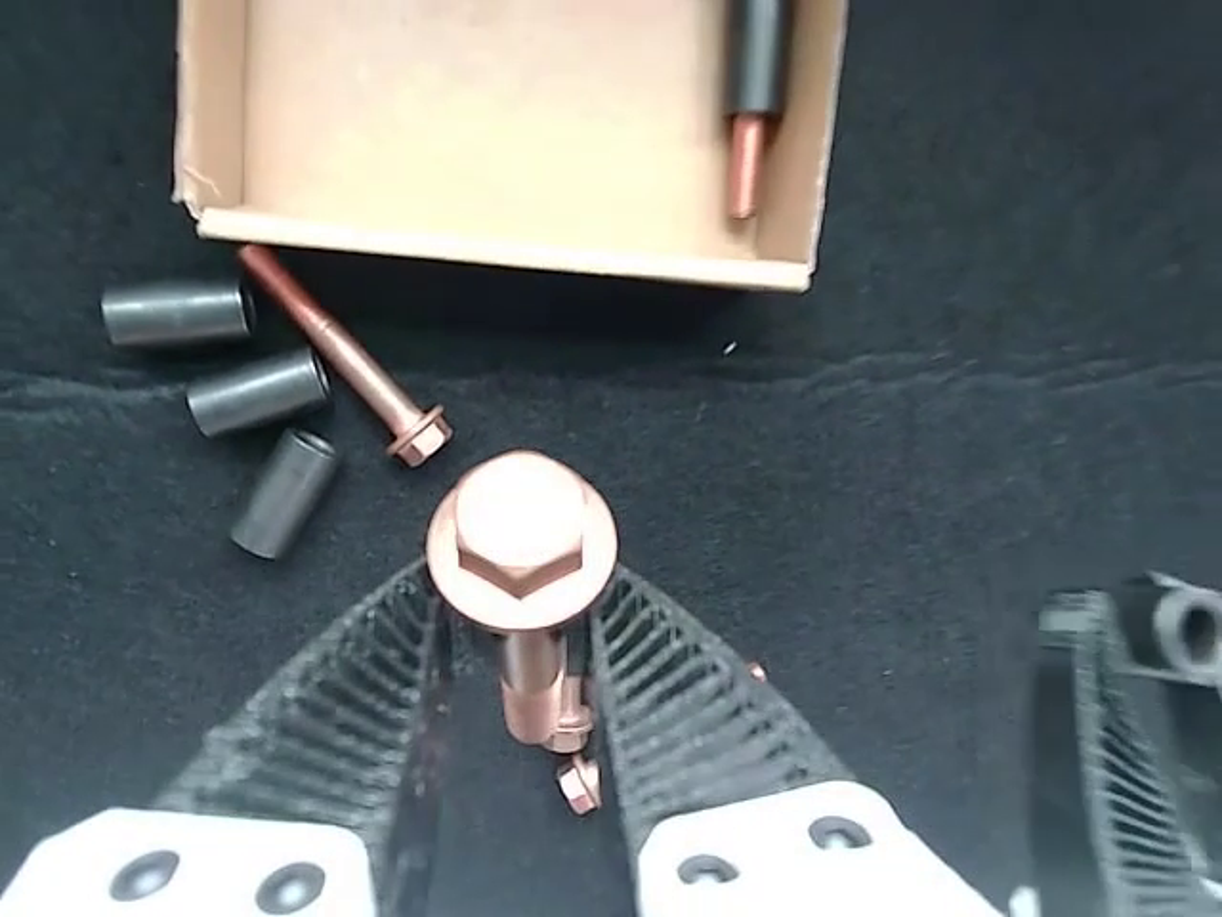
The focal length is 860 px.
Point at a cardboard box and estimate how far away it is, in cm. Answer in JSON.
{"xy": [480, 115], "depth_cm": 23.0}
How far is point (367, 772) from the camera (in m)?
0.086
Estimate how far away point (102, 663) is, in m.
0.246
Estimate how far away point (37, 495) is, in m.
0.236
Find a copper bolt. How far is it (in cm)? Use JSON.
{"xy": [520, 537], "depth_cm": 9.9}
